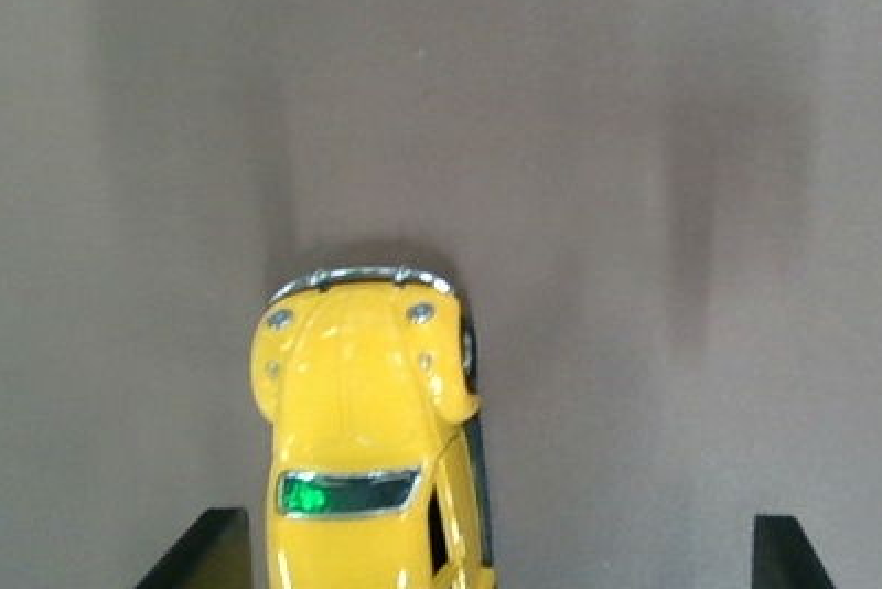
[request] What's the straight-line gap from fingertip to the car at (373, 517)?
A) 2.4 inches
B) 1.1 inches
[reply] B
